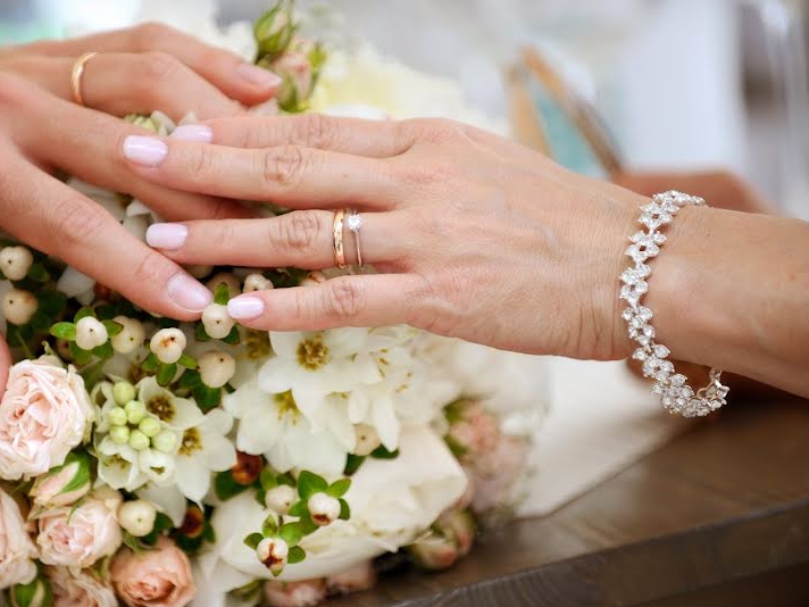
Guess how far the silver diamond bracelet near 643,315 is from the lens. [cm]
46.6 cm.

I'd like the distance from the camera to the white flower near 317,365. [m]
0.464 m.

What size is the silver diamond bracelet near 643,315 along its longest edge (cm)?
6.9 cm.

